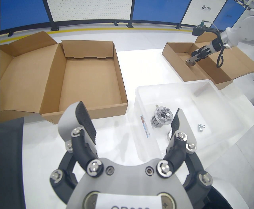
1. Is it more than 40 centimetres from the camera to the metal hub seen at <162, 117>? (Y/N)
N
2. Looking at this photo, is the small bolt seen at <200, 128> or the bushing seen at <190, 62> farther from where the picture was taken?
The bushing is farther.
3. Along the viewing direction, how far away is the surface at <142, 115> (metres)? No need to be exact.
About 0.24 metres from the camera.
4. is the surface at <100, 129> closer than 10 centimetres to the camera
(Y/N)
N
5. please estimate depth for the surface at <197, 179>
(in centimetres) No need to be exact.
6 centimetres from the camera.
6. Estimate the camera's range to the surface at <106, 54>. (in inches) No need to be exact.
The depth is 17 inches.
